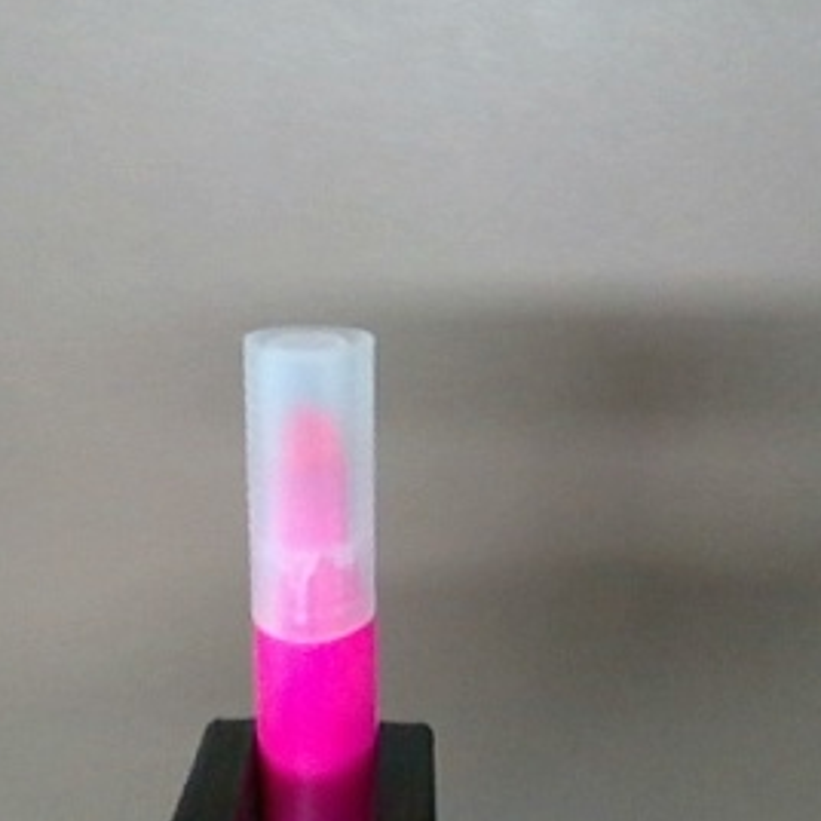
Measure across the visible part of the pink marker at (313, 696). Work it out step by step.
True size: about 1.4 cm
Opposite edges: (259, 697), (375, 696)
Apparent size = sqrt((375 - 259)^2 + (697 - 696)^2) = 116 px
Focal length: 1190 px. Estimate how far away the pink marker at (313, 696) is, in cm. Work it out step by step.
Depth = focal length * true size / apparent size = 1190 * 1.4 / 116 = 14.4 cm
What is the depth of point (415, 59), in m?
0.287
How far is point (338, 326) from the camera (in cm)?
30.1
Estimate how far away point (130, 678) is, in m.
0.326
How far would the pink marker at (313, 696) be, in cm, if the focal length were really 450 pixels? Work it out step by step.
Depth = focal length * true size / apparent size = 450 * 1.4 / 116 = 5.4 cm
